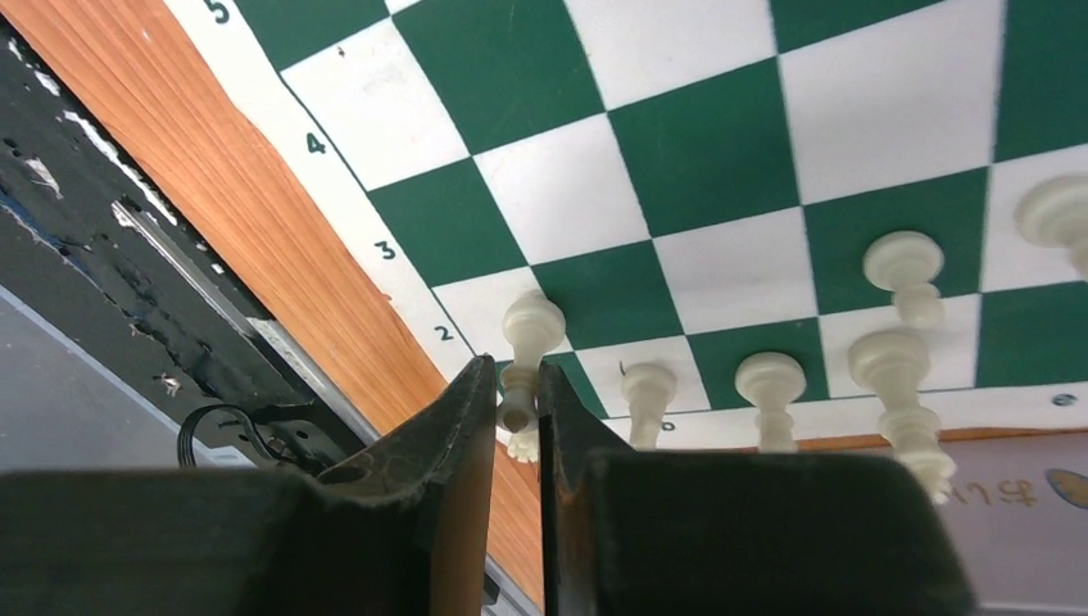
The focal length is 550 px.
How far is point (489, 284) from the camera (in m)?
0.172
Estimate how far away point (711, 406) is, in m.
0.188
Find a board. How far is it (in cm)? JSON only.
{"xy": [651, 159], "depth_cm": 13.2}
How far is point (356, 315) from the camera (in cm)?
20.1
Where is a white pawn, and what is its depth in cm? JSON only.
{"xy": [905, 257], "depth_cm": 13.0}
